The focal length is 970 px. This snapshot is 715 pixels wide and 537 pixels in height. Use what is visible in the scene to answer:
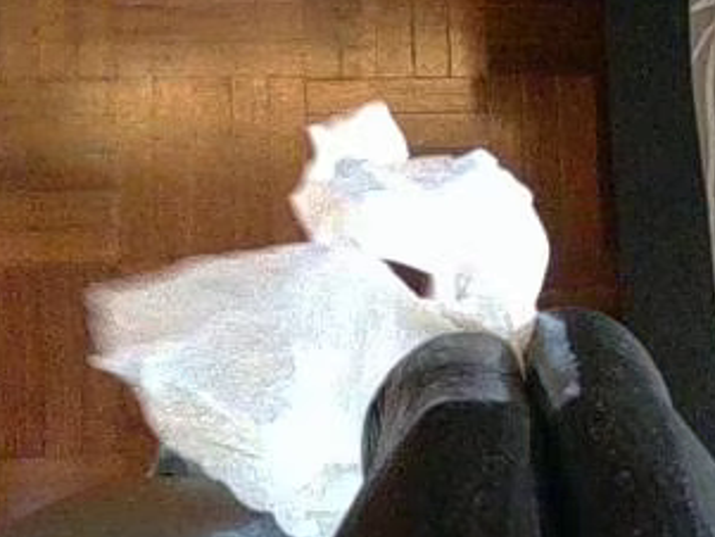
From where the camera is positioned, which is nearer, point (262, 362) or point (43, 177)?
point (262, 362)

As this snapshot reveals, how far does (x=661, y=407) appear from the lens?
7.5 centimetres

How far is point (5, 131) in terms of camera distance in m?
0.688

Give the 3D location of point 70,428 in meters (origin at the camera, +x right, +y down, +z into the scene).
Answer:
(-0.191, 0.109, 0.665)

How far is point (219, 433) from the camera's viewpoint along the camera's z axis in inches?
5.06

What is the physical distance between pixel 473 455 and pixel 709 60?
406mm

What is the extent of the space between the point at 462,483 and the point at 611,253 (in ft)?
2.091

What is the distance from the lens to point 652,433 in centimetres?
6.9

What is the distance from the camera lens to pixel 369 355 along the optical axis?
11.9 centimetres

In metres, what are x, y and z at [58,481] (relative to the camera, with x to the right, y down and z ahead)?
(-0.201, 0.144, 0.669)

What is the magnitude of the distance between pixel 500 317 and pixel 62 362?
0.606 metres

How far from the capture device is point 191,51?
68.5 centimetres

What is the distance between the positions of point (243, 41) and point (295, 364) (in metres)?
0.590

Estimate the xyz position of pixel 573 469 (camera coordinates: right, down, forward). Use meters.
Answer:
(0.015, 0.015, 0.067)

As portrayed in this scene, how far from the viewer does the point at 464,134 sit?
0.679 metres

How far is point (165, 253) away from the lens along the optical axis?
67.0 cm

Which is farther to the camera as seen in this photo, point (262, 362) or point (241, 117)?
point (241, 117)

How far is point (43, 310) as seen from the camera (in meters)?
0.672

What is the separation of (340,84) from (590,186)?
19.2cm

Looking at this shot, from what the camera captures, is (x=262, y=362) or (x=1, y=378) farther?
(x=1, y=378)
